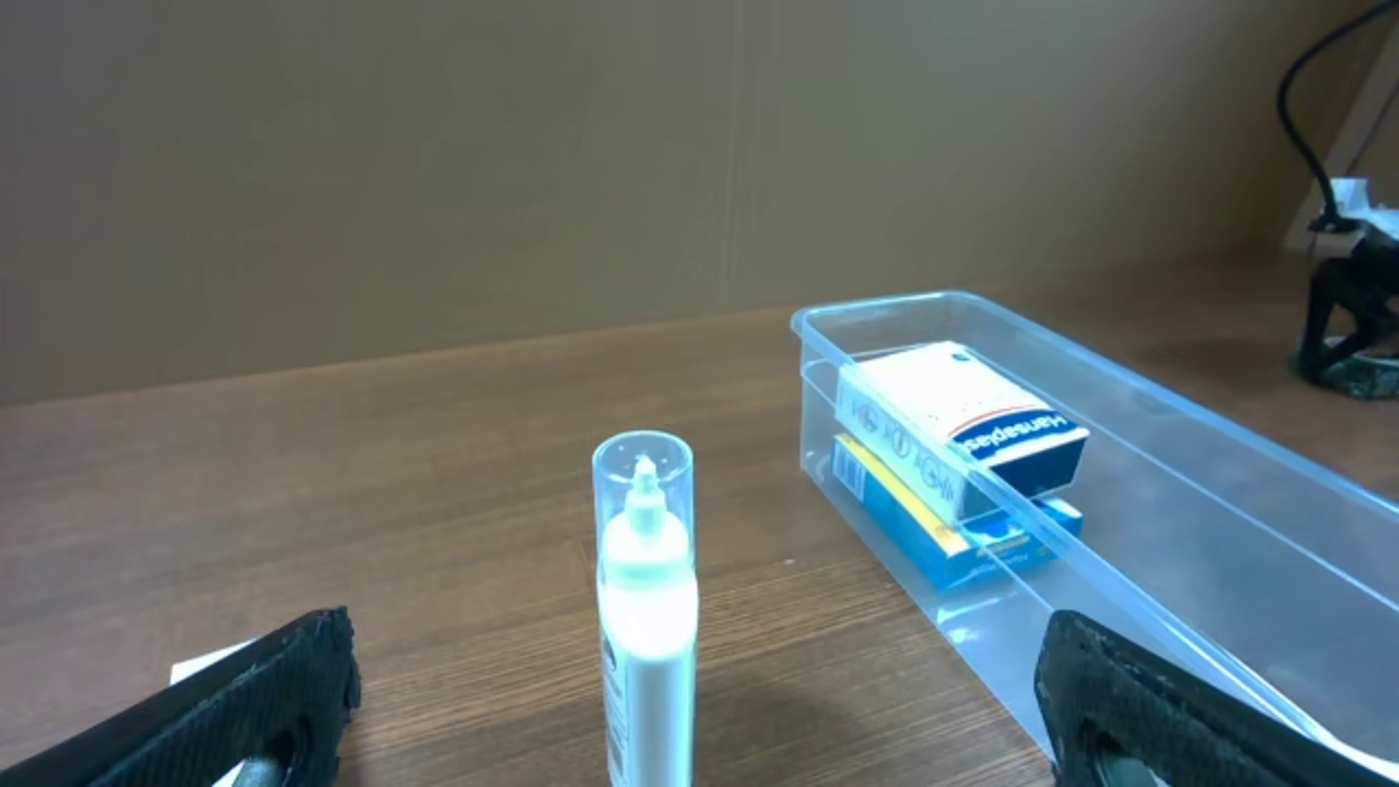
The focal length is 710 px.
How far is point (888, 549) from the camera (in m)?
0.366
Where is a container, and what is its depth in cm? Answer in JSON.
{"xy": [1231, 560], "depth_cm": 31.4}
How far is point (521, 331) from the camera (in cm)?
61.3
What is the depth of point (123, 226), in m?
0.479
